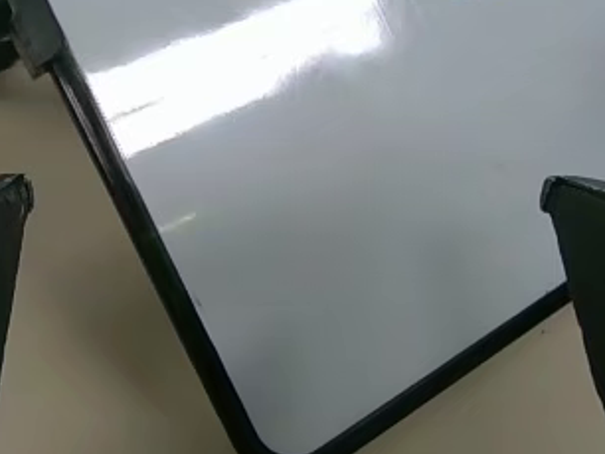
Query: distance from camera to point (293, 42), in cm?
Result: About 16.6 cm.
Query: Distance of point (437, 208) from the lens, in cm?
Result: About 17.5 cm.
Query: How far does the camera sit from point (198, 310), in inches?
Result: About 6.1 in.
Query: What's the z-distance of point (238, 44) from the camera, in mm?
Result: About 162 mm.
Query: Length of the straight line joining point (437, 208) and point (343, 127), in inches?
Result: About 1.1 in.
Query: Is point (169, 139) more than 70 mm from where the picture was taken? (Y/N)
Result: Y.
